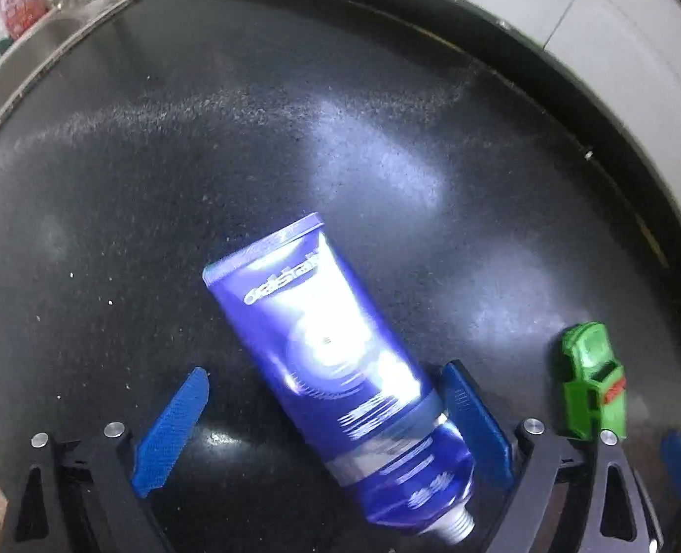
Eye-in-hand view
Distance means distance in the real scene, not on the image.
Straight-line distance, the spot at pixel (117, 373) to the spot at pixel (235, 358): 5.5 centimeters.
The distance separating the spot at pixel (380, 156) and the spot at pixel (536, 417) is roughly 13.3 centimeters.
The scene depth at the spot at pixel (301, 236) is 9.8 centimeters.
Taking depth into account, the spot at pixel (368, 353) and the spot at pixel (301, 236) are 4.3 centimeters apart.
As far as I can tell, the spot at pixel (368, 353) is 9.3 centimeters from the camera.
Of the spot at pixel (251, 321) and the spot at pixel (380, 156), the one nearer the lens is the spot at pixel (251, 321).
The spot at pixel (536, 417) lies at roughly 10.1 centimeters from the camera.
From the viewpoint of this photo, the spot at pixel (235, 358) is 10.0 centimeters away.
